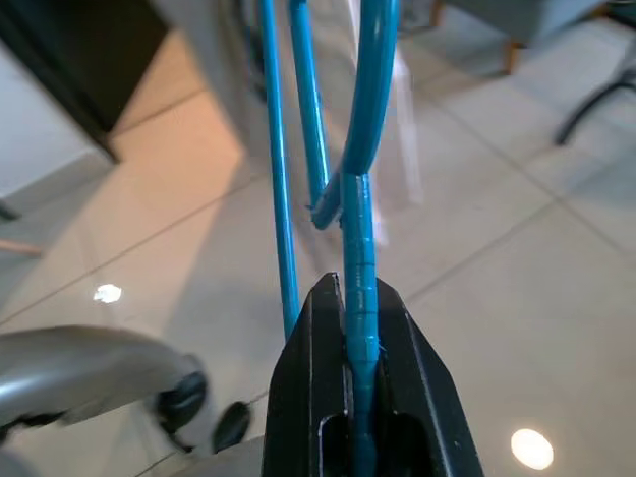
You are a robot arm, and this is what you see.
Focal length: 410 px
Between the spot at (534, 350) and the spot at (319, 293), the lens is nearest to the spot at (319, 293).
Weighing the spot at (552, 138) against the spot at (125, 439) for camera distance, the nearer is the spot at (125, 439).
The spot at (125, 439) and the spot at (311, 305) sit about 96.8 cm from each other.
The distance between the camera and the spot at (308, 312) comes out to 8.2 cm.
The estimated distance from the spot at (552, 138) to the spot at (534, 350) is 55.9 cm.
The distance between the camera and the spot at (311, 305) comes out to 8.4 cm.
